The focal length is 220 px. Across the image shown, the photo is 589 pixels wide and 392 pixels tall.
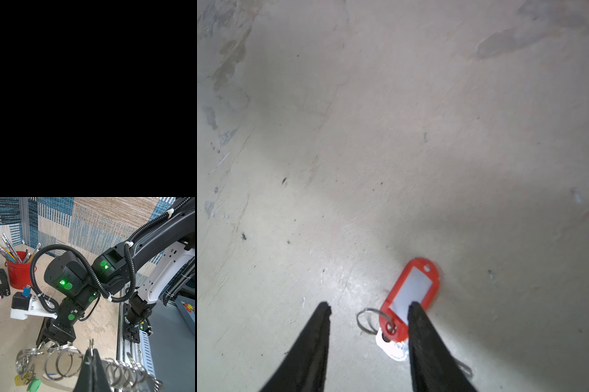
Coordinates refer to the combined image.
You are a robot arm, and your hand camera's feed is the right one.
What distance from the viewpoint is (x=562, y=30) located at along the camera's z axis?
4.81 inches

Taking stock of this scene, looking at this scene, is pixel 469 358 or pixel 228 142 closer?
pixel 469 358

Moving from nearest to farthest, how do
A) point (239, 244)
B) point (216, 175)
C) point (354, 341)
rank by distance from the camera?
point (354, 341) → point (239, 244) → point (216, 175)

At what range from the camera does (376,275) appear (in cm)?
14.4

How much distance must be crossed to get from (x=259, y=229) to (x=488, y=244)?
17.7cm

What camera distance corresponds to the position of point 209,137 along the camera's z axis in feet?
0.715

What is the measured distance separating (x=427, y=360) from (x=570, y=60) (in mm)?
143

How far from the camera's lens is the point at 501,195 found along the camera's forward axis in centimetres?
12.5

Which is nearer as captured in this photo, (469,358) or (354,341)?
(469,358)

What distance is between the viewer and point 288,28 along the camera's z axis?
7.50 inches

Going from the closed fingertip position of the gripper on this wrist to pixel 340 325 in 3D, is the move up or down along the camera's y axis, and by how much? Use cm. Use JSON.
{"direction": "down", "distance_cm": 3.3}

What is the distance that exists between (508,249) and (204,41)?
0.364 m

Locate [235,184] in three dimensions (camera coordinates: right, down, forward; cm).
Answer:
(-15.2, -1.0, 19.7)

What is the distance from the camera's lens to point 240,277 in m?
0.185

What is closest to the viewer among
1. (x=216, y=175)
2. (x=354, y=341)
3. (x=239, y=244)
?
(x=354, y=341)

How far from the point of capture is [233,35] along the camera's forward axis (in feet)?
0.717

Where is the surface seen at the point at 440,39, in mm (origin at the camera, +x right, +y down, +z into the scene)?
(29, -92, 143)

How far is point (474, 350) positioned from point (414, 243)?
59 millimetres

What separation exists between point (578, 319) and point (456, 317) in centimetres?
5.2

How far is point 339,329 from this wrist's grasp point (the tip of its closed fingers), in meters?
0.070

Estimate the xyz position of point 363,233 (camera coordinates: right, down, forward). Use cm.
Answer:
(-2.1, 2.4, 14.9)

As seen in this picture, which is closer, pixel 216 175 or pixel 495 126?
pixel 495 126

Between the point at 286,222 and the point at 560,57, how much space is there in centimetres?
19.8

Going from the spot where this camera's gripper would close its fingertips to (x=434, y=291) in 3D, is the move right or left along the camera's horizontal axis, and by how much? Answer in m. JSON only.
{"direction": "right", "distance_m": 0.035}

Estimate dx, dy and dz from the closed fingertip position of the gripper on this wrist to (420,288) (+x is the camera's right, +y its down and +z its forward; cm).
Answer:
(2.7, 0.1, 3.7)

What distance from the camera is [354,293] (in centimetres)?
14.7

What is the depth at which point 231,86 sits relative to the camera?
212 mm
